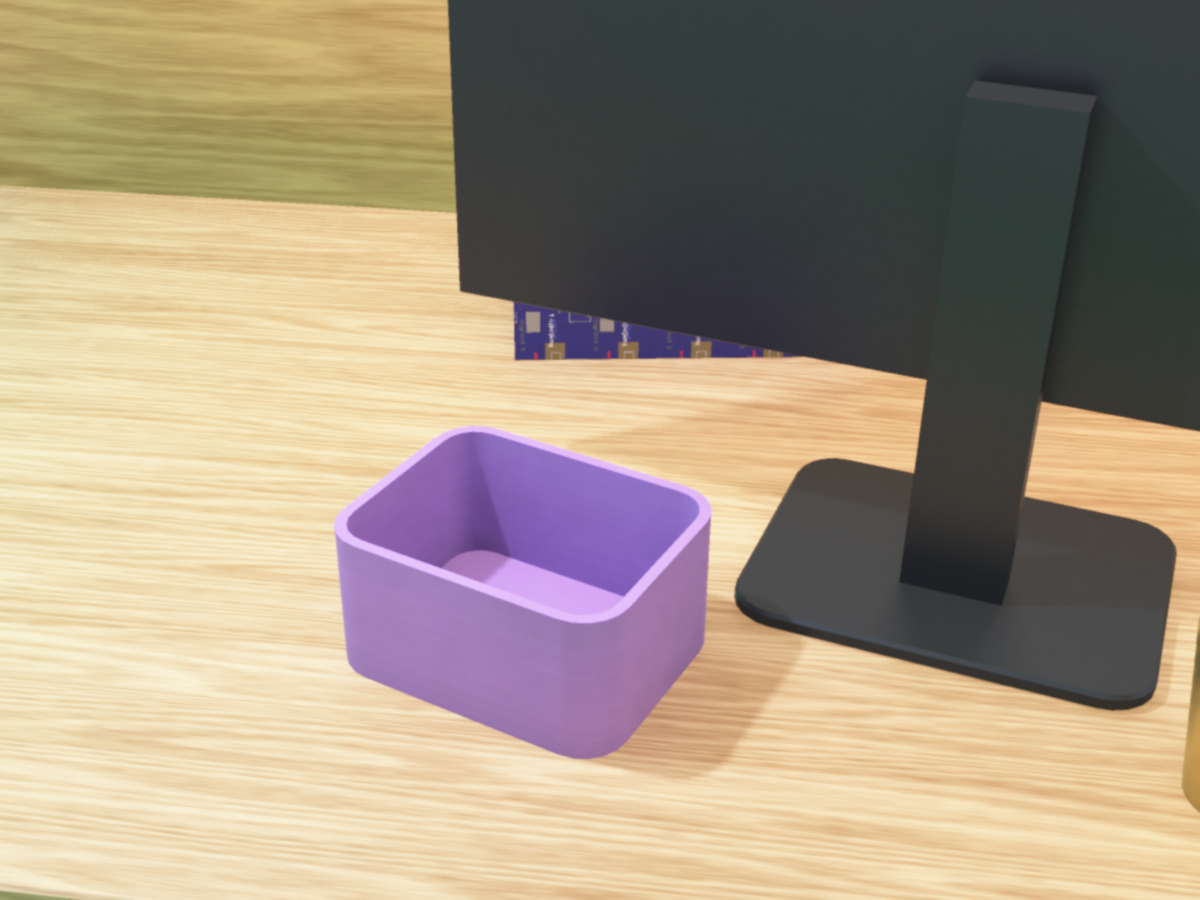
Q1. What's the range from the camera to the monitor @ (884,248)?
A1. 77.5 cm

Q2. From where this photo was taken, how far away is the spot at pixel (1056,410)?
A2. 101.9 cm

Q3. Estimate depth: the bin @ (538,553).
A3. 85.2 cm

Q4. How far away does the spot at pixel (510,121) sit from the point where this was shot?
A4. 82.1 cm

